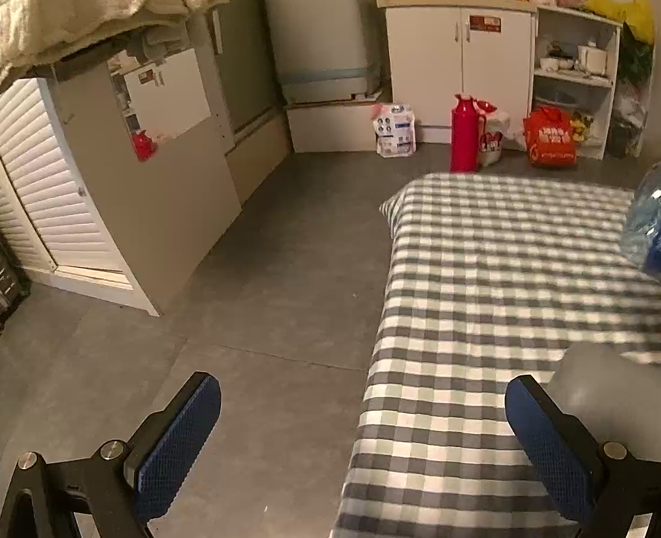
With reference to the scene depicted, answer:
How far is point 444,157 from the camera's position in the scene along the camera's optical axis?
156.8cm

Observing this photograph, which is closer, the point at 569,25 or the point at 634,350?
the point at 634,350

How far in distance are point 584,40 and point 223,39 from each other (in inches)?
70.66

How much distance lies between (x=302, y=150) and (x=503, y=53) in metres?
1.176

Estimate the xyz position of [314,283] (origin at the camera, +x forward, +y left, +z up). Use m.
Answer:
(1.051, 0.050, -0.043)

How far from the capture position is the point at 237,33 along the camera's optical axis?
4.150 ft

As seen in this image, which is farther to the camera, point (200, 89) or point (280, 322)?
point (200, 89)

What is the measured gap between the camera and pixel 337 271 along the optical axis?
1075 mm

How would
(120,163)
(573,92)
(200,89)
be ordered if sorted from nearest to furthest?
(120,163)
(200,89)
(573,92)

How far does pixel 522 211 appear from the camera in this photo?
31.9 centimetres

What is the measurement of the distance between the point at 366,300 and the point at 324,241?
0.320 m

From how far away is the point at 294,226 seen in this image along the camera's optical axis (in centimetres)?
129.9

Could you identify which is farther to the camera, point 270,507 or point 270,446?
point 270,446

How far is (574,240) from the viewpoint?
0.275m

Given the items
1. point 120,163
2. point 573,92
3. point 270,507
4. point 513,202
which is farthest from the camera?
point 573,92

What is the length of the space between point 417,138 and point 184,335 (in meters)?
1.452

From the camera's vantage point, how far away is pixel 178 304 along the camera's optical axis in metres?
1.074

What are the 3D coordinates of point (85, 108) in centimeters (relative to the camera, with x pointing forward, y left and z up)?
(66.2, 64.3, 41.1)

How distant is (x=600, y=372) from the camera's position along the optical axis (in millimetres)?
117

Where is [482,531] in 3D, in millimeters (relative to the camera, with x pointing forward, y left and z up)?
(129, -76, -137)

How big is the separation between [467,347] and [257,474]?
2.045 feet

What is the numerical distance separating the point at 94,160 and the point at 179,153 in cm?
35.6

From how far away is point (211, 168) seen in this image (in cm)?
123.1
